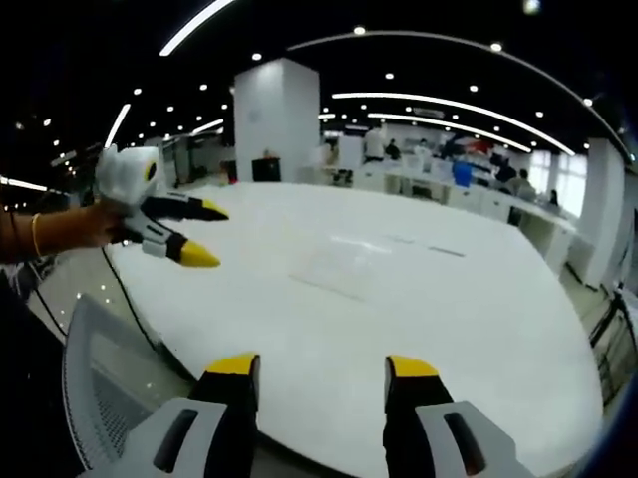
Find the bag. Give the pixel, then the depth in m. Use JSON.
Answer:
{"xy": [344, 265], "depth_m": 0.480}

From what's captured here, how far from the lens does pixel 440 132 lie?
4.360 m

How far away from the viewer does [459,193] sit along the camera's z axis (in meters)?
1.941

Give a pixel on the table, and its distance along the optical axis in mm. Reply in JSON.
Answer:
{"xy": [448, 299], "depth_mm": 365}

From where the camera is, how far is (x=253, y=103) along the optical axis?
2278mm

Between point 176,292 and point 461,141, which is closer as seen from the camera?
point 176,292

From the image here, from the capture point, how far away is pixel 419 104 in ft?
13.437

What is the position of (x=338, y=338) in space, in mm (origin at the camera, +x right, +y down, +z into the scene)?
(27, 125, 301)

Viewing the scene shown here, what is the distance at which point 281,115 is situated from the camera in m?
2.236

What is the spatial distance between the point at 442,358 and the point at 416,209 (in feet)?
2.605

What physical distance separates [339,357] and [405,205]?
0.872 meters

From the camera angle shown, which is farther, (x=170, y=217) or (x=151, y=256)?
(x=151, y=256)

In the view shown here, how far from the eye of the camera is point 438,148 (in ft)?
15.111

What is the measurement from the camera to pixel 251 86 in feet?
7.076

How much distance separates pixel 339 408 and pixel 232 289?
0.994 feet

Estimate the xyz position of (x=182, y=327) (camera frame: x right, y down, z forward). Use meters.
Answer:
(-0.239, 0.125, 0.297)

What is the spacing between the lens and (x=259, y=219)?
76.0cm

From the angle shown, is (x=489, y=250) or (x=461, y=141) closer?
(x=489, y=250)

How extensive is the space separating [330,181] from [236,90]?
2199 mm
